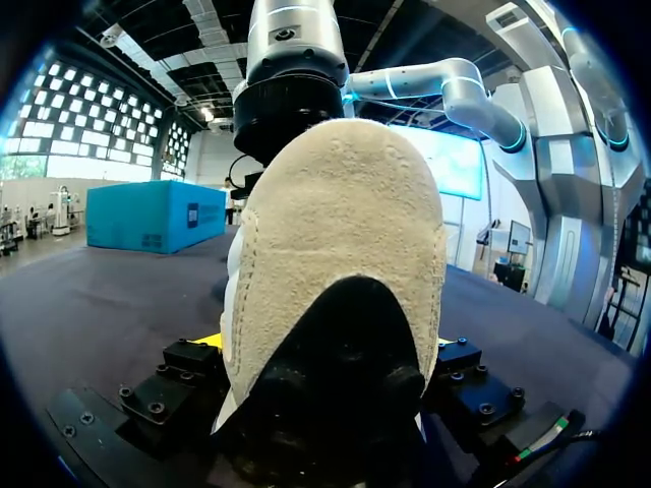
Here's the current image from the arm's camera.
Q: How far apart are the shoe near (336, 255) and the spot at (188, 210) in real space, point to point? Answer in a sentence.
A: The actual distance between the shoe near (336, 255) and the spot at (188, 210) is close to 0.453 meters.
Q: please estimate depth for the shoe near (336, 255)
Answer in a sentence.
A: The distance from the camera to the shoe near (336, 255) comes out to 0.054 meters.
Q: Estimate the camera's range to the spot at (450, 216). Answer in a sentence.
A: The scene depth at the spot at (450, 216) is 2.961 meters.
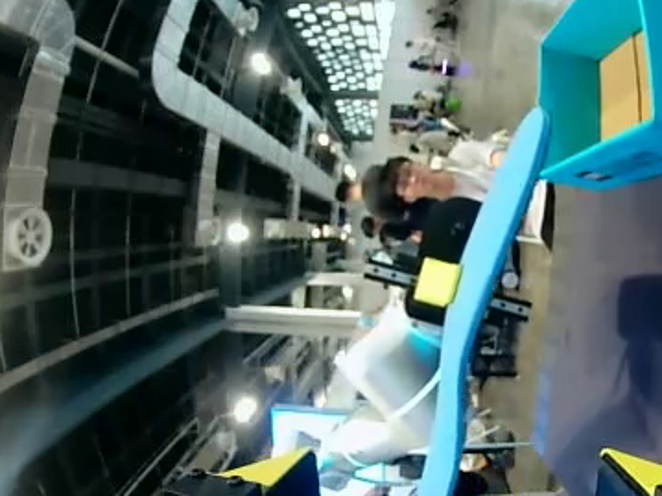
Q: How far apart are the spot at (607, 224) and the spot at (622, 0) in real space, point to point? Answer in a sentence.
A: The actual distance between the spot at (607, 224) and the spot at (622, 0) is close to 0.414 meters.
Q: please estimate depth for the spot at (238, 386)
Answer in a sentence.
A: The distance from the camera to the spot at (238, 386) comes out to 6.712 meters.
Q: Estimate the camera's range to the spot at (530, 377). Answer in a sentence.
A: The scene depth at the spot at (530, 377) is 2.764 meters.
